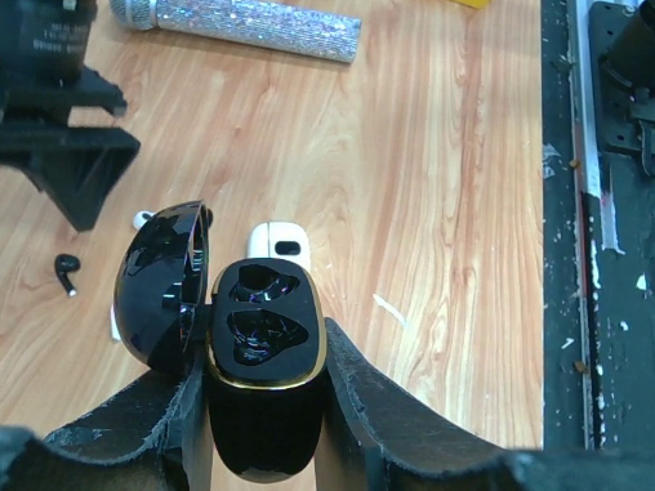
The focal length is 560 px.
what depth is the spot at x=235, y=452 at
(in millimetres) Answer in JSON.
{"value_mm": 103}
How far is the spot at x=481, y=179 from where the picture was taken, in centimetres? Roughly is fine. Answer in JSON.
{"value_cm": 48}
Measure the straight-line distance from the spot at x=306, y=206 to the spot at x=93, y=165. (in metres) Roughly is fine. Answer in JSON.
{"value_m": 0.18}
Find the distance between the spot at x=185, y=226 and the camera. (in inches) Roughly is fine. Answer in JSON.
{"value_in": 4}
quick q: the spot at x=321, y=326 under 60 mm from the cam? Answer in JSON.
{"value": false}
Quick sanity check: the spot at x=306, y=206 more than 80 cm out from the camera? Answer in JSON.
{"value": false}
